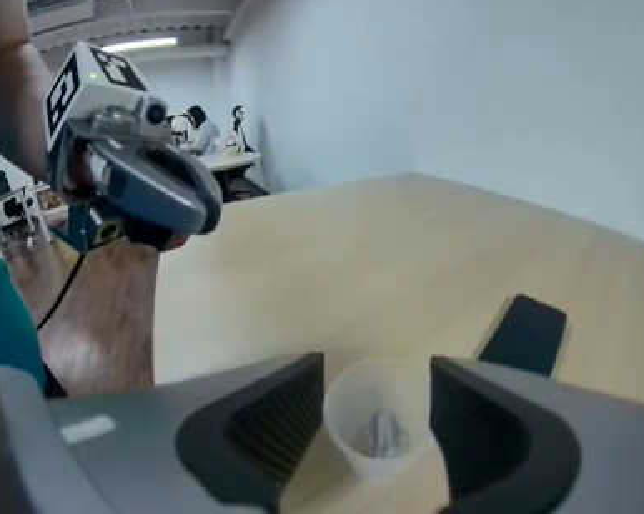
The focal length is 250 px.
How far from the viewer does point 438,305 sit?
0.983ft

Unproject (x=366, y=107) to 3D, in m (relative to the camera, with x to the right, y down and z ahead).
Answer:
(0.220, -0.812, 1.211)

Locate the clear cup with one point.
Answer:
(365, 469)

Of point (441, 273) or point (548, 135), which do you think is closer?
point (441, 273)

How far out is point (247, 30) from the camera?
256.9 centimetres

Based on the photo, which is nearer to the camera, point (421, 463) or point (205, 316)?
point (421, 463)

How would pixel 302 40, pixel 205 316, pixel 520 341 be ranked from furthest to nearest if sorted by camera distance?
pixel 302 40 → pixel 205 316 → pixel 520 341

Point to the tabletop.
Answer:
(386, 255)

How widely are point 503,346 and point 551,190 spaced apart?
0.684 meters

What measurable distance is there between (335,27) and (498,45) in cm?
110.7

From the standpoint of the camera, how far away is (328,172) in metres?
1.765

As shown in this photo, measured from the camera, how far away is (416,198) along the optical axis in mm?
690

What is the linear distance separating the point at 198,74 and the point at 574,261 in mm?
5599

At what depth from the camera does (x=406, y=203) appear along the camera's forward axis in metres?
0.661

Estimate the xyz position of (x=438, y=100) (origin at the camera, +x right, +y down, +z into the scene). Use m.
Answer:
(0.446, -0.629, 0.821)

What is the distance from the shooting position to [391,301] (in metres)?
0.318

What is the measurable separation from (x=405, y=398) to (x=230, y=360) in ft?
0.608

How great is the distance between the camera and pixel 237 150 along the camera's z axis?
191.1 centimetres

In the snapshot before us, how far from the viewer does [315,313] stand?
1.037ft
